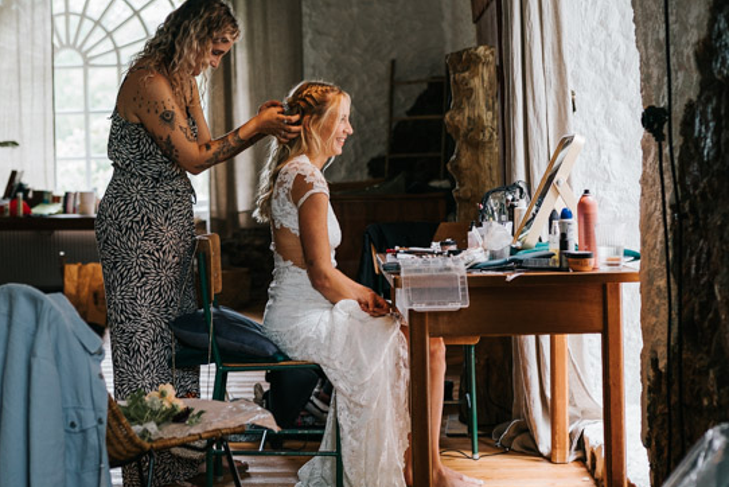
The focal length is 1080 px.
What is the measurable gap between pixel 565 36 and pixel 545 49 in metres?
0.10

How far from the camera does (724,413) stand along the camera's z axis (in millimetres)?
2469

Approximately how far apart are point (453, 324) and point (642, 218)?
64 centimetres

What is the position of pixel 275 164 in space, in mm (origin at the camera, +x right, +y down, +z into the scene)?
(-323, -284, 3874)

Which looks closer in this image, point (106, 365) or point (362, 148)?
point (106, 365)

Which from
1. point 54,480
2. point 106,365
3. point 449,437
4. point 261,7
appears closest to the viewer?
point 54,480

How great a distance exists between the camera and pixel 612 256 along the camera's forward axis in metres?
3.56

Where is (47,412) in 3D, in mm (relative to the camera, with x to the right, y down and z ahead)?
(-713, 379, 2430)

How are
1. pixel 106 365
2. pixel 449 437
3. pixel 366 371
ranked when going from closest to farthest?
pixel 366 371
pixel 449 437
pixel 106 365

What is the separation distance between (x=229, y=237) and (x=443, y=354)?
578 cm

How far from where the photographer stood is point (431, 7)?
30.1 feet

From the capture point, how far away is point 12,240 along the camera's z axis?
30.7 ft

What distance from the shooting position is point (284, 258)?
381 cm

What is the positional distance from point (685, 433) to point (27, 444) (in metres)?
1.62

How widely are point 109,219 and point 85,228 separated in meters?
5.05

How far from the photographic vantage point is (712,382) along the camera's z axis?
2558mm

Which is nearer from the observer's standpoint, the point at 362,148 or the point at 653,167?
the point at 653,167

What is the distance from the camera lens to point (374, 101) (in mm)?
9211

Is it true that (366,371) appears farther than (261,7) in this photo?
No

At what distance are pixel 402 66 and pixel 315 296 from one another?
5.74m

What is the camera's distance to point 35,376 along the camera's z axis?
2426 millimetres

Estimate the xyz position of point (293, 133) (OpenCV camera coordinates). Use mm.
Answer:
(-250, -389, 3798)

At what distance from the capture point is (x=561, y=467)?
13.1ft
